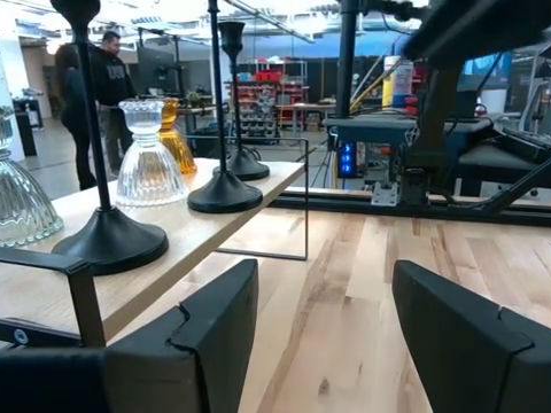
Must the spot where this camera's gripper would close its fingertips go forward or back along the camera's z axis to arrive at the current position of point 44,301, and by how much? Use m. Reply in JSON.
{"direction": "forward", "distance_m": 0.072}

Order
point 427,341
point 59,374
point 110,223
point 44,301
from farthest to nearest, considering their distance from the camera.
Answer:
point 110,223 > point 44,301 > point 427,341 > point 59,374

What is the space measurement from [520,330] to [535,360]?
0.44 inches

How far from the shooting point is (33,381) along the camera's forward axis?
37 millimetres

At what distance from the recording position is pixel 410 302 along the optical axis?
92 millimetres

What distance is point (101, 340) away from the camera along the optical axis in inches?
7.07

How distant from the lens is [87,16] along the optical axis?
228 millimetres

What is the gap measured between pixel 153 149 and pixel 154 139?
0.01 m

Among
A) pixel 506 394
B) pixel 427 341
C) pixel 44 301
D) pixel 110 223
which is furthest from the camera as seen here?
pixel 110 223

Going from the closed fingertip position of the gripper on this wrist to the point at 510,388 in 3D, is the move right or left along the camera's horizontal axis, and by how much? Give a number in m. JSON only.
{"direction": "right", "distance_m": 0.021}

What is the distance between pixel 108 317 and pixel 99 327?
0.01 metres

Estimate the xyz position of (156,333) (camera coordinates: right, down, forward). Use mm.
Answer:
(-20, 22, 65)

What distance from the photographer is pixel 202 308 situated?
0.07m

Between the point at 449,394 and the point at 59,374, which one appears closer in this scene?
the point at 59,374

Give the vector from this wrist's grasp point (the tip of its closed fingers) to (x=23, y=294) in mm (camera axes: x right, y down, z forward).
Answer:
(-137, 22, 75)

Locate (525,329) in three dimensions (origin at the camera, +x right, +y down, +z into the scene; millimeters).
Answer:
(44, 22, 63)

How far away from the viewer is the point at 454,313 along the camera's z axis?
72 mm

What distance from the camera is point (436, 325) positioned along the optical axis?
0.258ft

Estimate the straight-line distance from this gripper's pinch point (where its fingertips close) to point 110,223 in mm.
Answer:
195

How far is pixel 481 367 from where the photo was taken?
0.06 metres

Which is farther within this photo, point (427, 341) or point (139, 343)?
point (427, 341)

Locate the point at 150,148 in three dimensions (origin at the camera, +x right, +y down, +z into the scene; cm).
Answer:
(-12.3, -5.7, 37.5)

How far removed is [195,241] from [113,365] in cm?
24.9

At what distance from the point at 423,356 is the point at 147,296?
0.576 feet

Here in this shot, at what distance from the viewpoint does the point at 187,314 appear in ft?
0.24

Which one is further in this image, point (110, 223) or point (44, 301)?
point (110, 223)
